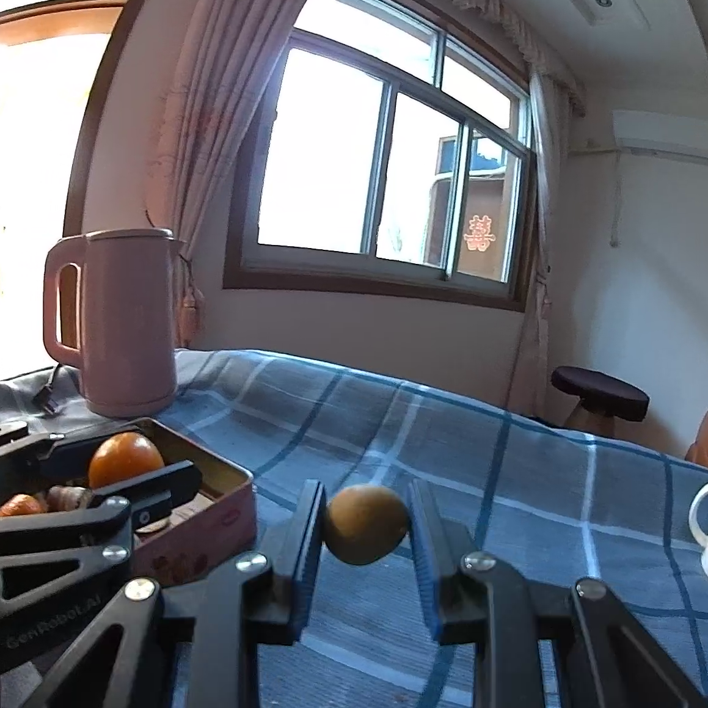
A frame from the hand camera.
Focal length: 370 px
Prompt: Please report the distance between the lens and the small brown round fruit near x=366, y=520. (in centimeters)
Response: 10.2 cm

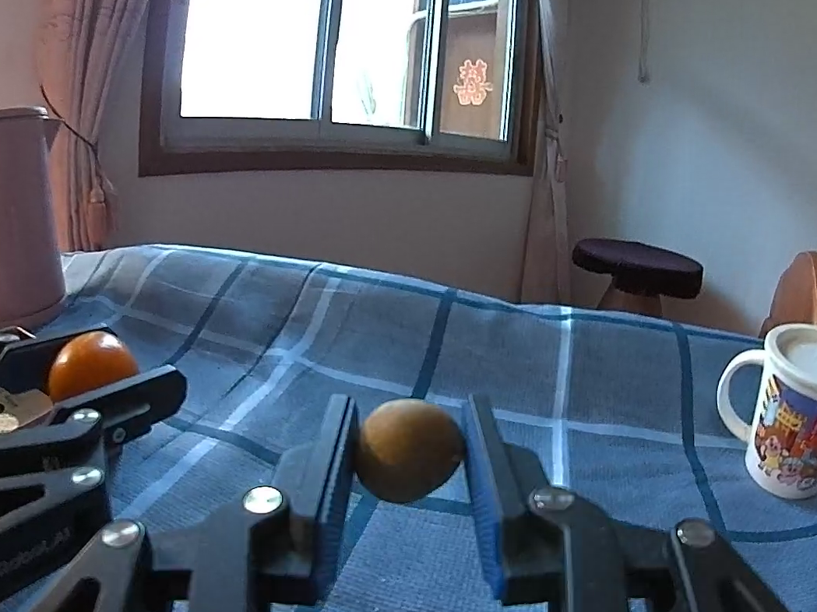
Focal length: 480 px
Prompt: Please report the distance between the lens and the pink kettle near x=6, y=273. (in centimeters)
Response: 35.7 cm

